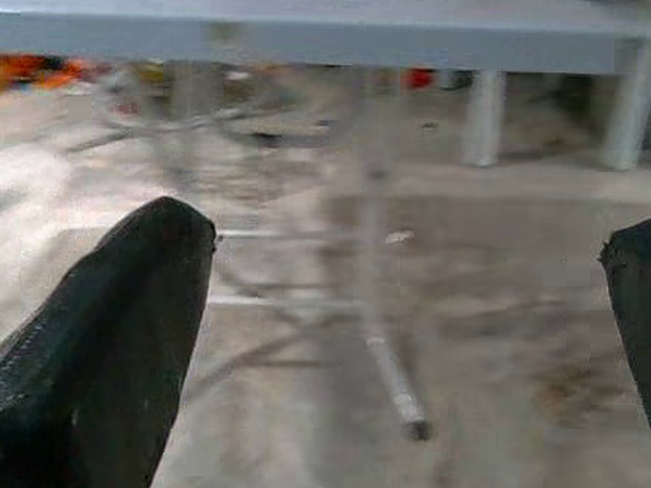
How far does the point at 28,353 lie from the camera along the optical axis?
0.06 m

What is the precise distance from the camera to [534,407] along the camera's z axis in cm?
104.7

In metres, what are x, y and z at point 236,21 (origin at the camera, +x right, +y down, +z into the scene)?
(-0.078, -0.195, 0.519)

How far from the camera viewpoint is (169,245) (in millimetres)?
85

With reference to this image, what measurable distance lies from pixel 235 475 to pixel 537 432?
0.50 m

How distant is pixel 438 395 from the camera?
3.506ft

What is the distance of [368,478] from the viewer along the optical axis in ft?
3.10

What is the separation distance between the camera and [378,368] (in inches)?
43.85

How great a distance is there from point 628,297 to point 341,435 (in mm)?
955

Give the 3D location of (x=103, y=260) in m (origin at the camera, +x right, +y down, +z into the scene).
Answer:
(-0.035, 0.002, 0.097)

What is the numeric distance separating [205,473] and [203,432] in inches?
2.91

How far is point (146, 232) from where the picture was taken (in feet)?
0.29

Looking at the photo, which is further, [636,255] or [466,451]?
[466,451]

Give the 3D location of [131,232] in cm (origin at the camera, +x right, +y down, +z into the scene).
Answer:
(-3.3, -0.2, 10.4)

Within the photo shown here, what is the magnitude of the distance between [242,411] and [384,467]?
0.838 ft

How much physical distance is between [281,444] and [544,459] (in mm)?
425

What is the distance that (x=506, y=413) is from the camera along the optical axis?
3.397 ft

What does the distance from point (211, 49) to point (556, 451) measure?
829mm

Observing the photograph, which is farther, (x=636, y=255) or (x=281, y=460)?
(x=281, y=460)

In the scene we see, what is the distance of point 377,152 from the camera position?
3.290 feet
